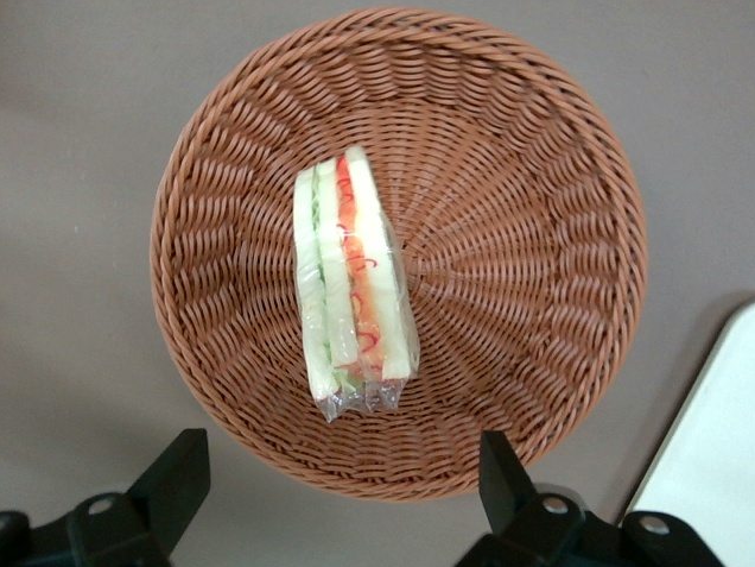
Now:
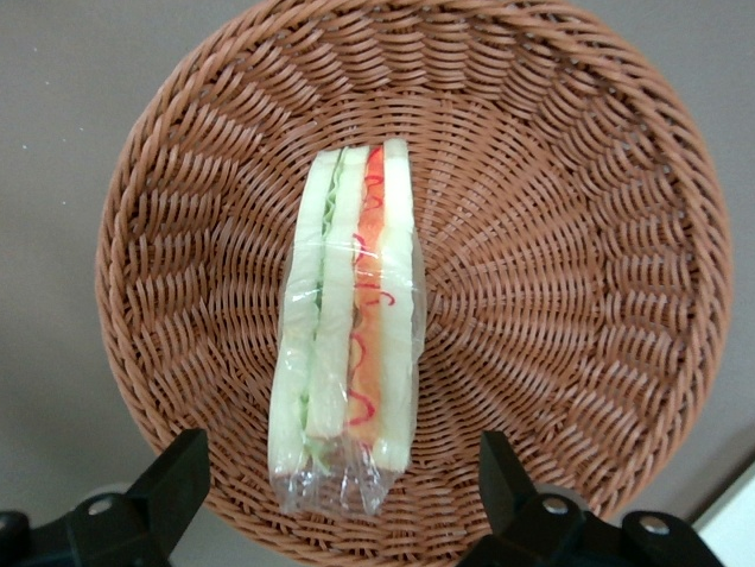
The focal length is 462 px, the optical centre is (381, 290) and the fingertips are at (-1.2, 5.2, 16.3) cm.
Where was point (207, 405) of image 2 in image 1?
[261, 393]
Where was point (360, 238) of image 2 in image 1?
[342, 225]
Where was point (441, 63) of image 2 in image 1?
[375, 80]
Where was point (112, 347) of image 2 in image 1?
[178, 360]
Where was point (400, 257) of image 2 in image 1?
[375, 231]
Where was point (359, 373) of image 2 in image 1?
[361, 318]
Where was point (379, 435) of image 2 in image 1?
[385, 355]
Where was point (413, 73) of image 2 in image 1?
[356, 93]
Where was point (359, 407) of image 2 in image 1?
[366, 340]
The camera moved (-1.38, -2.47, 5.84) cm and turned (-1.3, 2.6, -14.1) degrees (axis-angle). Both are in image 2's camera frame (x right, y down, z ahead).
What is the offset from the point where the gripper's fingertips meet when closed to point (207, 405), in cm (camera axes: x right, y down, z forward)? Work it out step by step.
Match in image 1: (261, 393)
Lens distortion: small
Corrected for the turn = (261, 393) rotated by (1.3, -2.6, 14.1) degrees = (219, 348)
Parallax in y = 348 - 405 = -57 px
Pixels from centre = 348 - 290 = 58 px
Depth = (focal length × move down - pixels from centre × move ahead) / parallax = (462 × (-2.47) - 58 × 5.84) / (-57) = (-1141.14 - 338.72) / (-57) = -1479.86 / (-57) = 26.0 cm
Right of the camera = (x - centre x) × depth / focal length = (207 - 381) × 26.0 / 462 = -9.8 cm
Down from the camera = (y - centre y) × depth / focal length = (405 - 290) × 26.0 / 462 = 6.5 cm
Offset = (right, down, depth) - fingertips = (-9.8, 6.5, 26.0) - (-1.2, 5.2, 16.3) = (-8.6, 1.3, 9.7) cm
Would closing now pinch that exact spot? no
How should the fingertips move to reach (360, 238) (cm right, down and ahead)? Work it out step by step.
Match in image 1: (342, 225)
Lens distortion: small
Corrected for the turn = (342, 225) rotated by (1.3, -2.6, 14.1) degrees = (339, 204)
Parallax in y = 204 - 238 = -34 px
Pixels from centre = 204 - 290 = -86 px
Depth = (focal length × move down - pixels from centre × move ahead) / parallax = (462 × (-2.47) - (-86) × 5.84) / (-34) = (-1141.14 - (-502.24)) / (-34) = -638.9 / (-34) = 18.8 cm
Right of the camera = (x - centre x) × depth / focal length = (360 - 381) × 18.8 / 462 = -0.9 cm
Down from the camera = (y - centre y) × depth / focal length = (238 - 290) × 18.8 / 462 = -2.1 cm
Offset = (right, down, depth) - fingertips = (-0.9, -2.1, 18.8) - (-1.2, 5.2, 16.3) = (0.3, -7.3, 2.5) cm
Would closing now pinch that exact spot? no
